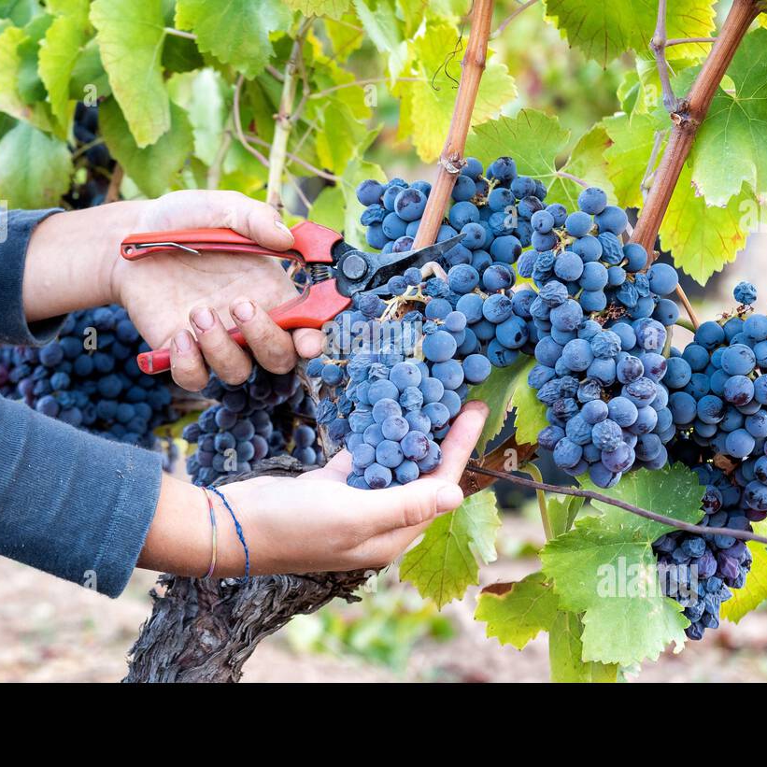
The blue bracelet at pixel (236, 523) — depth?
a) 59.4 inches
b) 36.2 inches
b
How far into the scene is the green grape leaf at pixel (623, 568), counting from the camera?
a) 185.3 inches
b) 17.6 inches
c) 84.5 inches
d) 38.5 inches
d
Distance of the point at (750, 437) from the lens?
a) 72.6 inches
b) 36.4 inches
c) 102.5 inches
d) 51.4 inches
b
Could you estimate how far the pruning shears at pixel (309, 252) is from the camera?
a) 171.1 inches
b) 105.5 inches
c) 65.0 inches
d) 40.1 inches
d
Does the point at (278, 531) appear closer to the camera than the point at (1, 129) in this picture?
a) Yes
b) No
a
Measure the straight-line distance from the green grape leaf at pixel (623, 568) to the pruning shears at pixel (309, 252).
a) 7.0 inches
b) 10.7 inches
b
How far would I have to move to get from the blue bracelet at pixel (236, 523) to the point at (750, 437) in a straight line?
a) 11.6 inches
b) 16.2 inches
a
